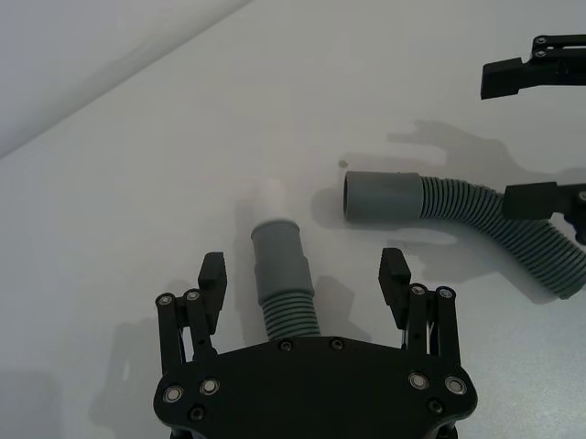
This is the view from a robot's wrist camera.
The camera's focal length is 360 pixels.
Query: I wonder if the surface at 518,330 is further away from the camera than the surface at 222,120.
Result: No
Query: How far is the surface at 375,79 from me, looking through this camera?
Result: From the lens, the surface at 375,79 is about 264 mm away.
Query: For this image, determine the depth of the surface at 461,120.
Result: The camera is separated from the surface at 461,120 by 250 mm.
Query: How far away from the viewer does the surface at 466,121 sit?
Result: The estimated depth of the surface at 466,121 from the camera is 251 mm.
Query: I want to know how far the surface at 446,280 is from the camera.
Result: The picture puts the surface at 446,280 at a depth of 185 mm.
Query: What is the distance between the camera and the surface at 250,75?
Result: Relative to the camera, the surface at 250,75 sits at a depth of 253 mm.
